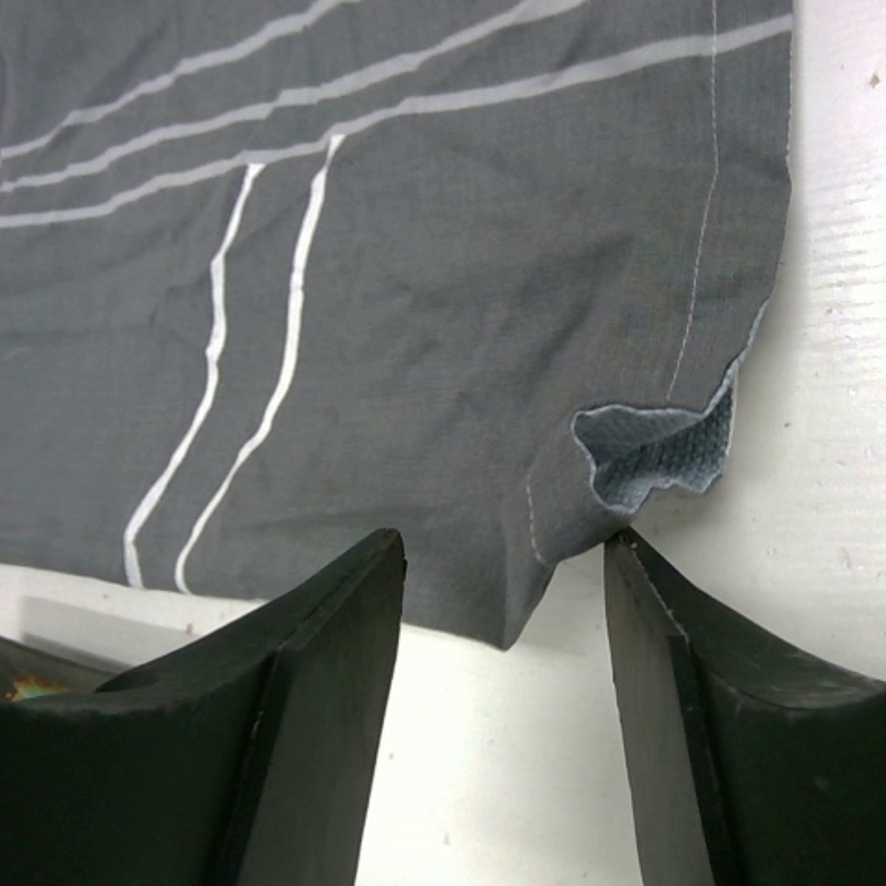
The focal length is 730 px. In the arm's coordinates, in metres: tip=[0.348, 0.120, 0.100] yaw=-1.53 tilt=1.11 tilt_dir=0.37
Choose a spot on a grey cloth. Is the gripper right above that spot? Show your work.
Grey cloth: pixel (305, 275)
Going straight down, the gripper lands at: (568, 542)
Error right in the picture ≈ -0.127 m
Error up in the picture ≈ 0.102 m
Picture right, in the arm's axes = (cos(yaw), sin(yaw)) = (cos(-1.53), sin(-1.53)) = (0.041, -0.999)
Picture up, in the arm's axes = (-sin(yaw), cos(yaw)) = (0.999, 0.041)
Move = error right × picture right + error up × picture up = -0.127 × (0.041, -0.999) + 0.102 × (0.999, 0.041) = (0.097, 0.131) m
Goal = tip + move = (0.348, 0.120) + (0.097, 0.131) = (0.445, 0.251) m
Length of the move = √(0.097² + 0.131²) = 0.163 m
Lined up (within 0.02 m)? 0.163 ≥ 0.02, so no
